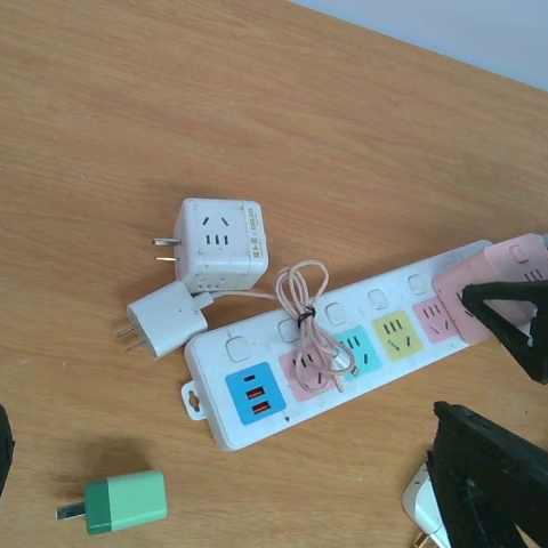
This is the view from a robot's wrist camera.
If the metal prong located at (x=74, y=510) is dragged toward the white power strip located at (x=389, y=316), which side of the metal prong trails, left or right? Answer in JSON.
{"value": "left"}

With a gradient filter shading the lower part of the frame, which of the white power strip or the metal prong receives heavier shading? Answer in JSON.
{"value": "the metal prong"}

Which piece, right or left, would the white power strip land in if the picture were sliced top to bottom at a point between the metal prong and the white power strip? Answer in JSON.
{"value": "right"}

